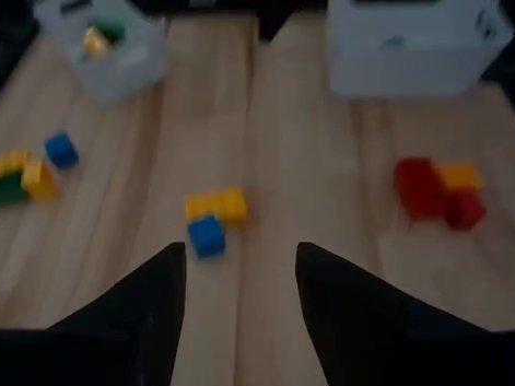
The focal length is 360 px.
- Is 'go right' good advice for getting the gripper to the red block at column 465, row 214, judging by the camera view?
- yes
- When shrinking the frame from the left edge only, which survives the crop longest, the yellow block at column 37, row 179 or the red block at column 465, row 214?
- the red block
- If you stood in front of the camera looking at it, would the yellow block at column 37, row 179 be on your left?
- no
